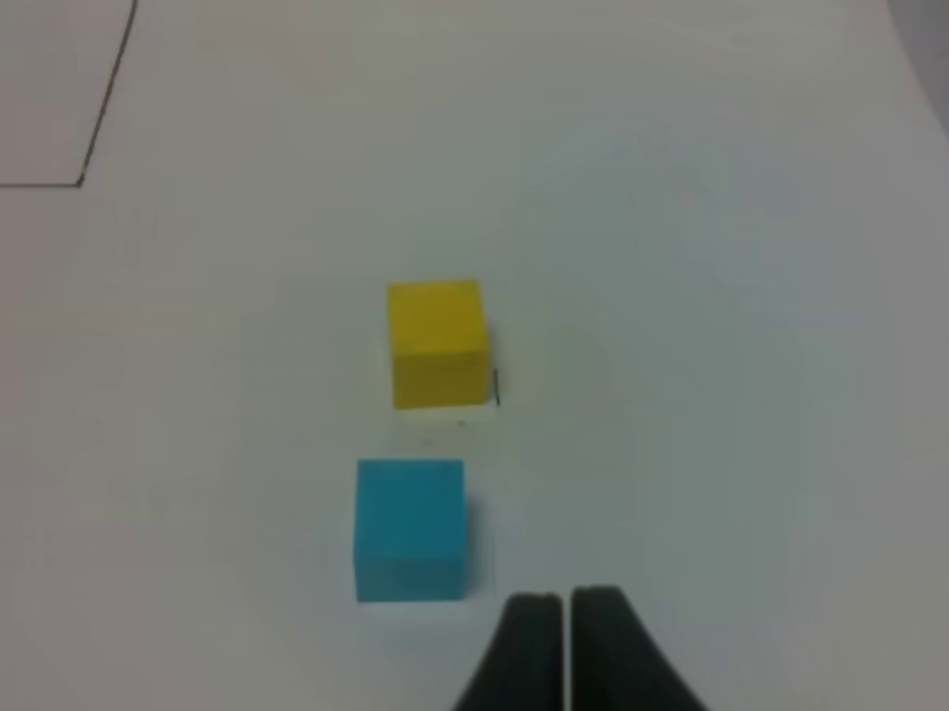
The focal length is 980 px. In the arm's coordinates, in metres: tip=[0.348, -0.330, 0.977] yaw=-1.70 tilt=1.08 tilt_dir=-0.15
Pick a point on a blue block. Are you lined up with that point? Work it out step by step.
Blue block: at (409, 527)
Spot straight below the gripper: below the picture
Gap right in the picture ≈ -0.035 m
Gap up in the picture ≈ 0.134 m
Picture right, in the arm's axes = (cos(yaw), sin(yaw)) = (cos(-1.70), sin(-1.70)) = (-0.129, -0.992)
Picture up, in the arm's axes = (-sin(yaw), cos(yaw)) = (0.992, -0.129)
Move = gap right × picture right + gap up × picture up = -0.035 × (-0.129, -0.992) + 0.134 × (0.992, -0.129) = (0.137, 0.017) m
New position = tip + move = (0.348, -0.330) + (0.137, 0.017) = (0.485, -0.313) m
Length of the move = √(0.137² + 0.017²) = 0.138 m
Lined up (within 0.02 m)? 0.138 ≥ 0.02, so no
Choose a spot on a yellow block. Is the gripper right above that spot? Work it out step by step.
Yellow block: at (437, 339)
Spot straight below the gripper: below the picture
Gap right in the picture ≈ -0.029 m
Gap up in the picture ≈ 0.220 m
Picture right, in the arm's axes = (cos(yaw), sin(yaw)) = (cos(-1.70), sin(-1.70)) = (-0.129, -0.992)
Picture up, in the arm's axes = (-sin(yaw), cos(yaw)) = (0.992, -0.129)
Move = gap right × picture right + gap up × picture up = -0.029 × (-0.129, -0.992) + 0.220 × (0.992, -0.129) = (0.222, 0.000) m
New position = tip + move = (0.348, -0.330) + (0.222, 0.000) = (0.570, -0.330) m
Length of the move = √(0.222² + 0.000²) = 0.222 m
Lined up (within 0.02 m)? 0.222 ≥ 0.02, so no
